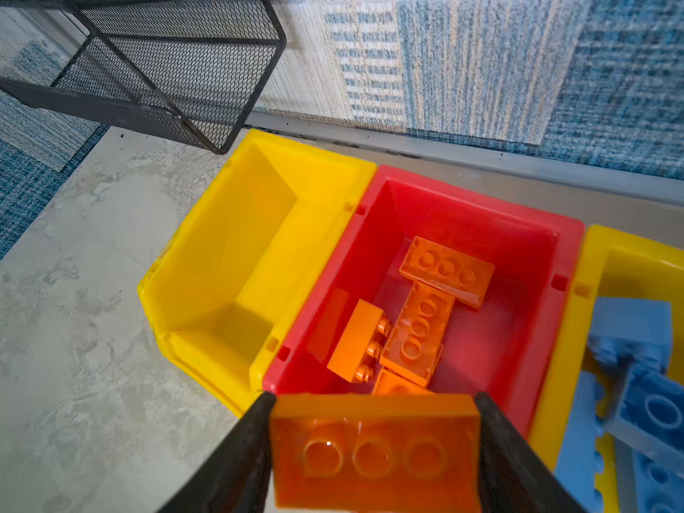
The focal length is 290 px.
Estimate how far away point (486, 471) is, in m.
0.081
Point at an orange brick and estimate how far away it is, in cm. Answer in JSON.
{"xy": [374, 448], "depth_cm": 7.6}
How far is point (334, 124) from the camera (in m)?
0.357
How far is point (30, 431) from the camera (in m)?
0.268
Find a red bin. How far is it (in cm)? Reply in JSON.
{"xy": [539, 248], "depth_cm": 16.3}
